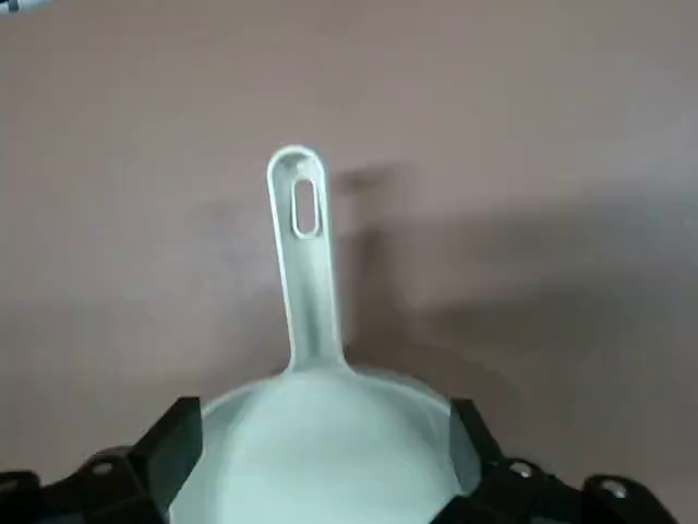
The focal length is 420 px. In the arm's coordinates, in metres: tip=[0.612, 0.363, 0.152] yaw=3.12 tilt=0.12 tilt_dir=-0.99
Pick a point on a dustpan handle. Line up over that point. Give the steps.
Dustpan handle: pixel (307, 266)
Spot straight below the gripper: (357, 332)
Offset right in the picture ≈ -0.025 m
Offset up in the picture ≈ 0.048 m
Picture right, in the arm's axes = (cos(yaw), sin(yaw)) = (cos(3.12), sin(3.12)) = (-1.000, 0.022)
Picture up, in the arm's axes = (-sin(yaw), cos(yaw)) = (-0.022, -1.000)
Move = offset right * picture right + offset up * picture up = -0.025 * (-1.000, 0.022) + 0.048 * (-0.022, -1.000) = (0.024, -0.049) m
Target = tip + move = (0.612, 0.363) + (0.024, -0.049) = (0.636, 0.314) m
Length of the move = sqrt(0.024^2 + (-0.049)^2) = 0.055 m
Lined up already (within 0.02 m)? 0.055 >= 0.02, so no
